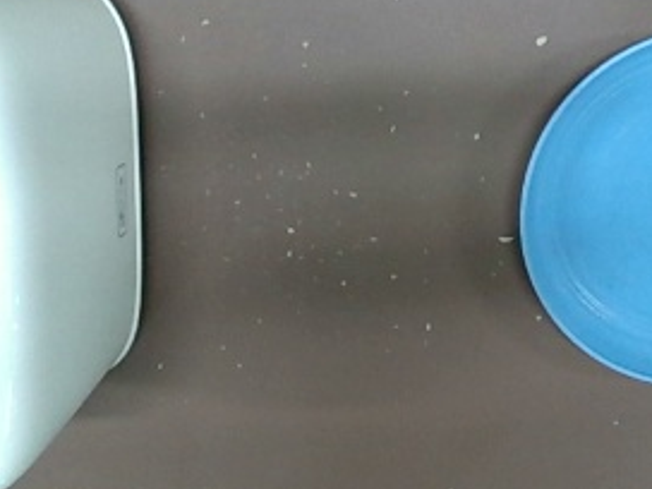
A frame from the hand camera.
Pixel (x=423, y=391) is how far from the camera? It's 54.9 centimetres away.
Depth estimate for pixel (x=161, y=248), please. Depth: 53.6 centimetres.
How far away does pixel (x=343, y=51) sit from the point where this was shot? Estimated at 49.0 centimetres.
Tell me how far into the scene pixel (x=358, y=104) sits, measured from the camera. Close to 49.8 centimetres.
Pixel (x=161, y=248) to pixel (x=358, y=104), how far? Estimated: 13.9 centimetres.
